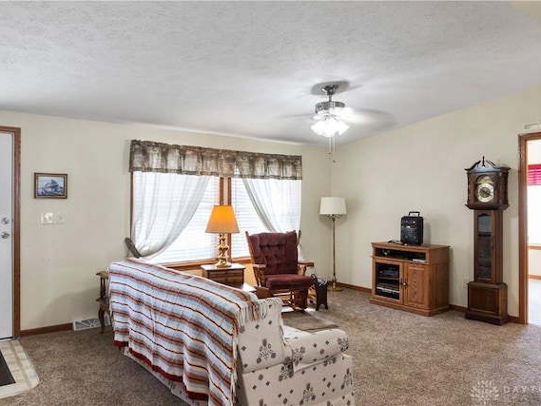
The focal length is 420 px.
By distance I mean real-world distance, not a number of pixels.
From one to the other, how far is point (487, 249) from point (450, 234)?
1.95 feet

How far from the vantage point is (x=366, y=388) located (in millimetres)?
2988

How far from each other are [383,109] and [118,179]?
10.4ft

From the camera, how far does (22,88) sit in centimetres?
353

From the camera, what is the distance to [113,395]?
9.52 ft

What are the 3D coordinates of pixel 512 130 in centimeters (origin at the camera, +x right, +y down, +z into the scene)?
(275, -82, 473)

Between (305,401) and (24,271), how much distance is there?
3249mm

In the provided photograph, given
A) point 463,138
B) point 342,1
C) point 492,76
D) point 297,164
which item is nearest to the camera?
point 342,1

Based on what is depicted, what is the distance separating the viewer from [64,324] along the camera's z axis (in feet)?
14.4

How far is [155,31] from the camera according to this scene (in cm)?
269

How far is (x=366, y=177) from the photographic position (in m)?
6.25

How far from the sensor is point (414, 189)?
565 cm

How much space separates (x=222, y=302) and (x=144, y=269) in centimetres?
121

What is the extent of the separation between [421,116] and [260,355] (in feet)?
13.8

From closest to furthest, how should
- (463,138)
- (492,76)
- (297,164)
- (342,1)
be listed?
(342,1) → (492,76) → (463,138) → (297,164)

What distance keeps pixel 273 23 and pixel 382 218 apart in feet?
12.9

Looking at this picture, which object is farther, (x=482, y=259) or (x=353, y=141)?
(x=353, y=141)

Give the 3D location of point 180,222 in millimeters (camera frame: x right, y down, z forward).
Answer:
(-1108, 245, 5121)

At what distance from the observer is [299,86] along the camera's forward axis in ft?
12.8

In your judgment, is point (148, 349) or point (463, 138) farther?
point (463, 138)

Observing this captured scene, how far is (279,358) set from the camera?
222 centimetres

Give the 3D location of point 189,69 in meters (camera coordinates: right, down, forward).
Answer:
(-0.65, -1.08, 3.38)
